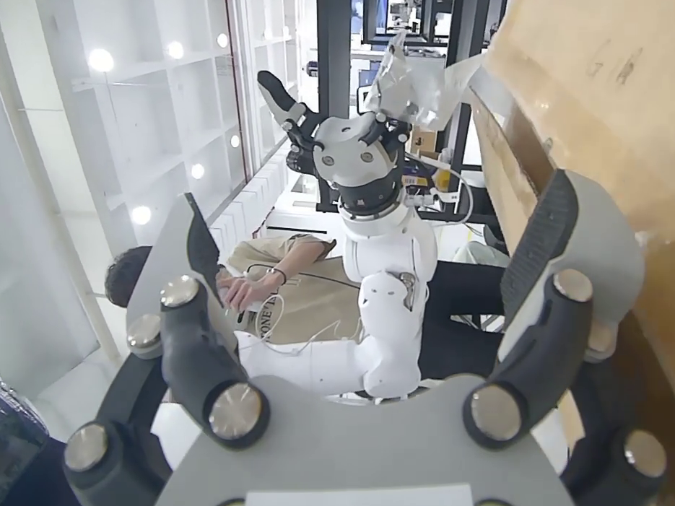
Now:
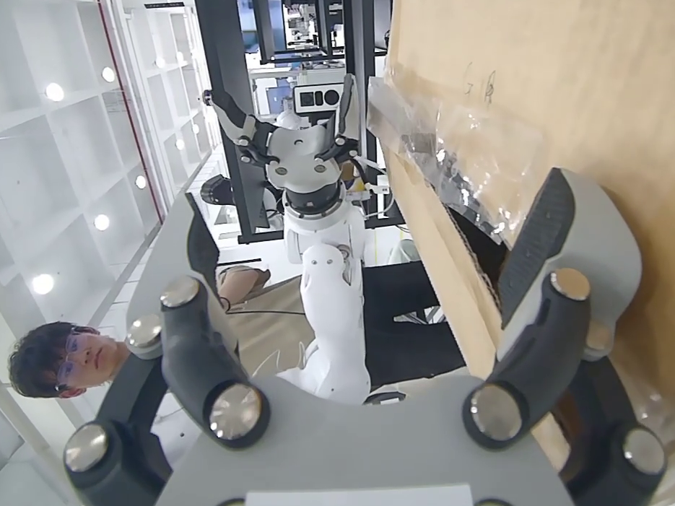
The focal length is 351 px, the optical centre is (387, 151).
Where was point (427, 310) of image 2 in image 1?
[484, 317]
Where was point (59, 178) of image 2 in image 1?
[170, 124]
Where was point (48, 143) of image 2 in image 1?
[165, 92]
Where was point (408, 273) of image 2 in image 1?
[476, 277]
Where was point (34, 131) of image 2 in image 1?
[155, 82]
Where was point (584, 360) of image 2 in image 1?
on the gripper
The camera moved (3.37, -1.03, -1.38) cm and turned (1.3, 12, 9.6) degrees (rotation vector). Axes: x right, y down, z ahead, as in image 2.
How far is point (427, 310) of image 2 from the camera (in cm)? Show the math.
Match in image 1: (484, 317)
Lens distortion: small
With the camera's turn undone = (484, 317) rotated by (-1.3, -12, -9.6) degrees = (435, 308)
Parallax in x = 435 - 427 = 8 px, too small to triangulate
Depth by eye: about 98.7 cm
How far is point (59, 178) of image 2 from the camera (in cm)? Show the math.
Match in image 1: (170, 124)
Lens distortion: too large to triangulate
Depth by eye: about 354.3 cm
